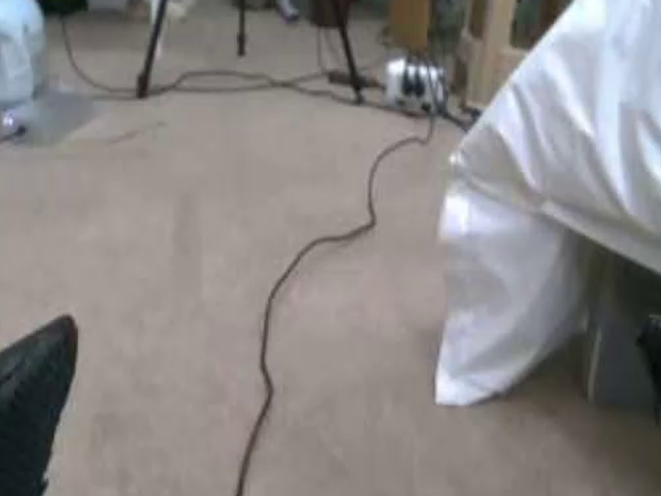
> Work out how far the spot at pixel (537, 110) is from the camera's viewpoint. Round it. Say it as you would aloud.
Seventy-nine centimetres.
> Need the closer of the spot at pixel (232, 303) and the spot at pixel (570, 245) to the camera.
The spot at pixel (570, 245).
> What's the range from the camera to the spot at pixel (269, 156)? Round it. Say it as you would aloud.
One hundred fifty-two centimetres.
